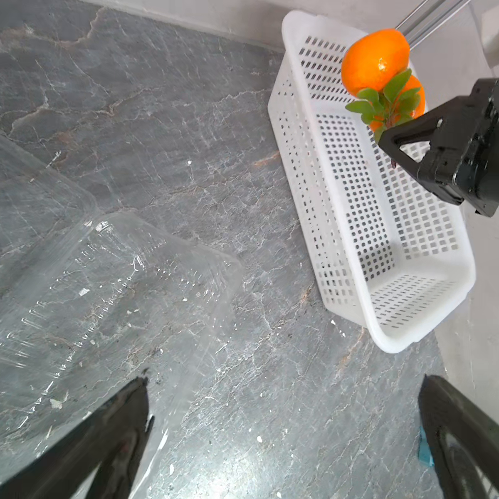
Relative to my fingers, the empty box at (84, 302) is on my left.
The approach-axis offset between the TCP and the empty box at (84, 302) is 11.7 cm.
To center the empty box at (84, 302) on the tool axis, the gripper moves 16.3 cm to the left and 5.6 cm down.
